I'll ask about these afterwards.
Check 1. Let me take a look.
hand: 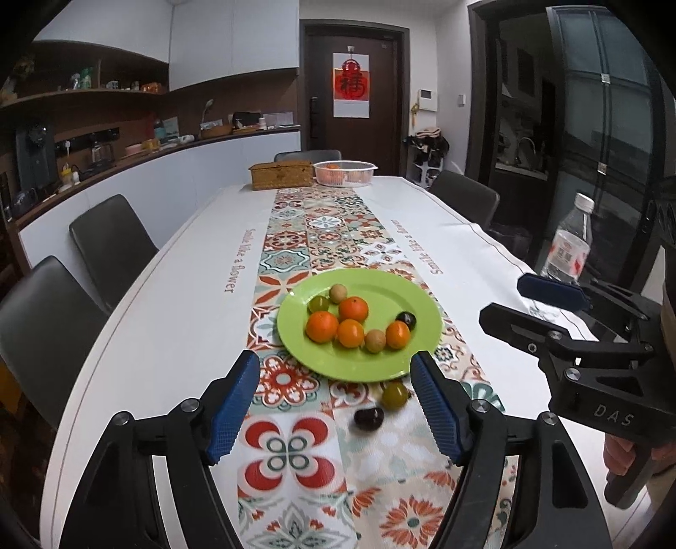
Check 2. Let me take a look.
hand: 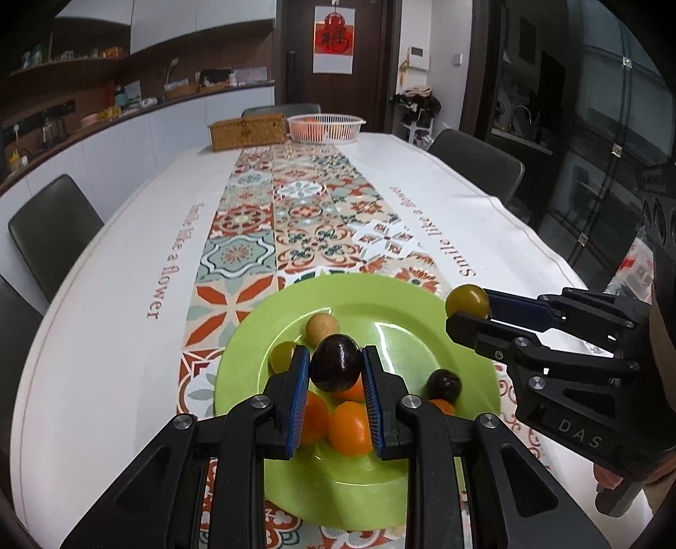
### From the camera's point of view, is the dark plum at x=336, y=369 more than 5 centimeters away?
Yes.

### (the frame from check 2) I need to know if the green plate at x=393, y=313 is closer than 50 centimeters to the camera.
Yes.

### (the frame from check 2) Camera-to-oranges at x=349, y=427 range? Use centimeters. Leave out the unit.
14.0

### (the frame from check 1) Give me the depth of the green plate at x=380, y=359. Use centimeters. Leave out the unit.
29.2

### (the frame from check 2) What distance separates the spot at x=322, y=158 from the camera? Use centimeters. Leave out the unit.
61.4

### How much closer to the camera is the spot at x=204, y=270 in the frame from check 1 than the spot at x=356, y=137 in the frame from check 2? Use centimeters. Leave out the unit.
30.9

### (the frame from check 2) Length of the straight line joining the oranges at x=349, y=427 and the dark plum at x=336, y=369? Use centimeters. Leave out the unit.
6.0

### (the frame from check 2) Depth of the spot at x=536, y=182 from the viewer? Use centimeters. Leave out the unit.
172.5

